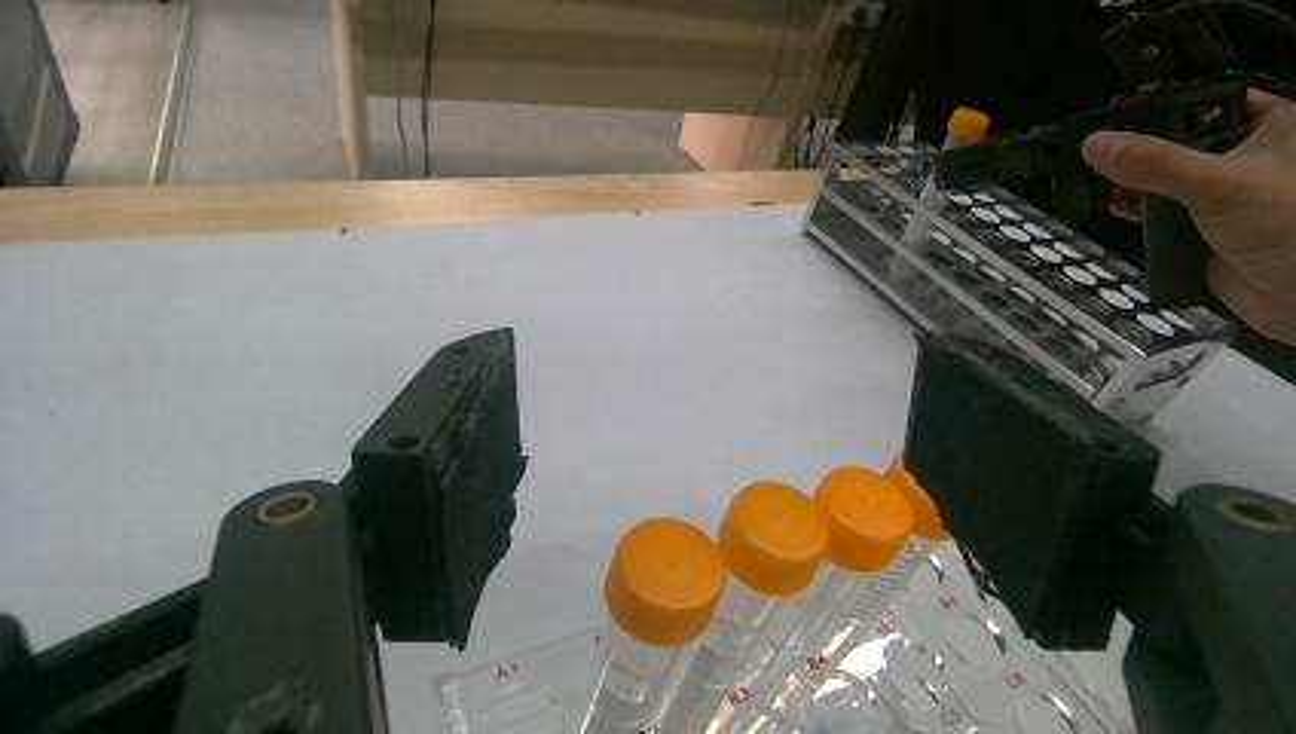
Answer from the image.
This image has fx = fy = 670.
More than 3cm wide: is that true of the orange cap at pixel (664,588)? Format: JSON
Answer:
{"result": false}
Tell me the distance from the viewpoint to the orange cap at pixel (664,588). Report lengths in cm. A rough figure will do. Format: JSON
Answer:
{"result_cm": 11}
